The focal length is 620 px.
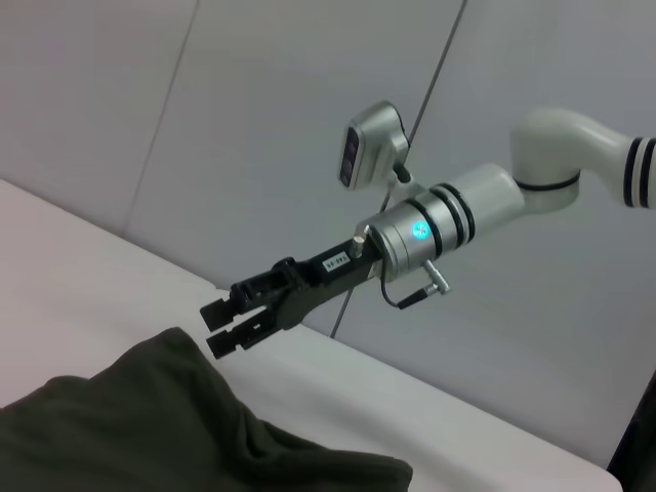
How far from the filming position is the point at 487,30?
80.0cm

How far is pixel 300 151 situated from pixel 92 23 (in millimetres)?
401

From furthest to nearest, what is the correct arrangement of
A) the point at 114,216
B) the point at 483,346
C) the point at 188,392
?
the point at 114,216
the point at 483,346
the point at 188,392

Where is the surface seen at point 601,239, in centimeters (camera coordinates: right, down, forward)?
(34.4, -1.3, 77.5)

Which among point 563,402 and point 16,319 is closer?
point 16,319

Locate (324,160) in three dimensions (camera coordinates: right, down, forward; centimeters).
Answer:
(0.4, -12.7, 88.1)

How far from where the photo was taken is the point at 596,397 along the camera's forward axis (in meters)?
0.790

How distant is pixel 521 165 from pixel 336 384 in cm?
32.3

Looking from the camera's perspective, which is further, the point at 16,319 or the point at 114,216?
the point at 114,216

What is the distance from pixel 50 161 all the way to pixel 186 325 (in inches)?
18.63

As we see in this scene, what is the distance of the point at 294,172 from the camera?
0.896 m

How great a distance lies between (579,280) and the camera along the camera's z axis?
2.579 ft

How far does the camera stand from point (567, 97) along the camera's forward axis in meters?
0.772

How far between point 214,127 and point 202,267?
8.29 inches

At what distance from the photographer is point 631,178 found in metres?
0.486

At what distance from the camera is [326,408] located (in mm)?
638

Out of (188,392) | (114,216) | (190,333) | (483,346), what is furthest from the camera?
(114,216)

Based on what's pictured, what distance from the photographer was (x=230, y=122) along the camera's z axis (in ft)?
3.030

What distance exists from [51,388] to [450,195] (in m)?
0.350

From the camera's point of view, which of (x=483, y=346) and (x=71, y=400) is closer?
(x=71, y=400)

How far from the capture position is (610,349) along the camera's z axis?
78.1cm

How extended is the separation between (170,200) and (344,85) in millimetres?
320

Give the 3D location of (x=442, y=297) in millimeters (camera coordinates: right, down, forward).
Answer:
(163, 64, 840)
